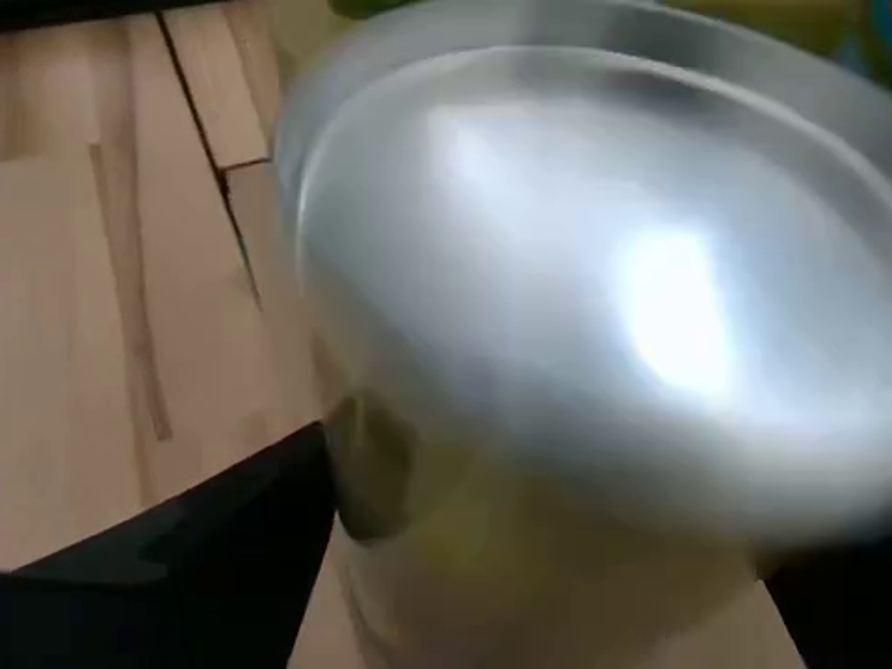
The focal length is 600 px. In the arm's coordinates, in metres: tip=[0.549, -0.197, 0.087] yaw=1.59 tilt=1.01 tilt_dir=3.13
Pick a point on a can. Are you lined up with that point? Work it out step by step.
Can: at (638, 335)
Spot straight below the gripper: (540, 439)
Error right in the image ≈ 0.008 m
Error up in the image ≈ -0.003 m
Image right, in the arm's axes = (cos(yaw), sin(yaw)) = (cos(1.59), sin(1.59)) = (-0.019, 1.000)
Image up, in the arm's axes = (-sin(yaw), cos(yaw)) = (-1.000, -0.019)
Move = error right × image right + error up × image up = 0.008 × (-0.019, 1.000) + (-0.003) × (-1.000, -0.019) = (0.003, 0.008) m
Goal = tip + move = (0.549, -0.197) + (0.003, 0.008) = (0.552, -0.189) m
Length of the move = √(0.003² + 0.008²) = 0.009 m
Lined up (within 0.02 m)? 0.009 < 0.02, so yes
